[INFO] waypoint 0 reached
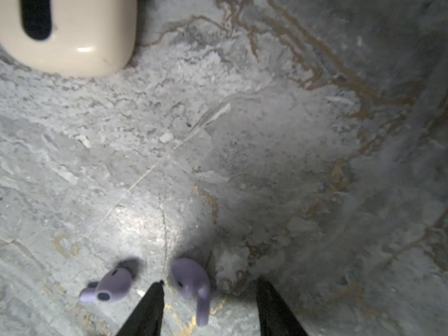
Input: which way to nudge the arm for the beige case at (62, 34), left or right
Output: left
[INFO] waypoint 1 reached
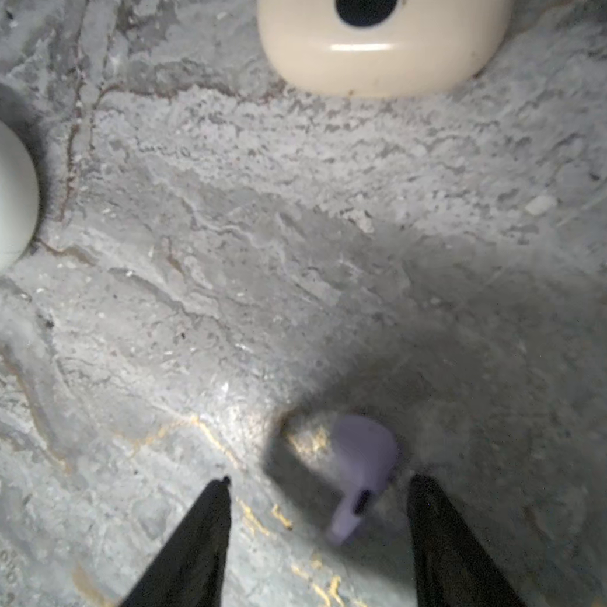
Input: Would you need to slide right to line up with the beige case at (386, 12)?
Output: yes
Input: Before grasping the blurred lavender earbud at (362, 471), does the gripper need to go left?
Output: no
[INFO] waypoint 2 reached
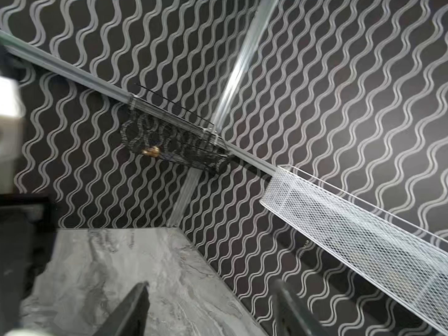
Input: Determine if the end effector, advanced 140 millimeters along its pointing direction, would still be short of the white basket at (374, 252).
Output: yes
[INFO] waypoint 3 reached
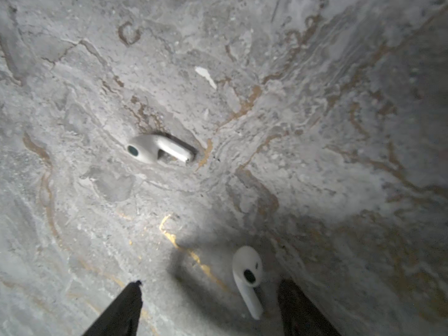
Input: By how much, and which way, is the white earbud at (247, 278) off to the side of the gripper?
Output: right 19 millimeters
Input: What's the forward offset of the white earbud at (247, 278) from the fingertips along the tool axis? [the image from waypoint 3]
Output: 8 millimeters
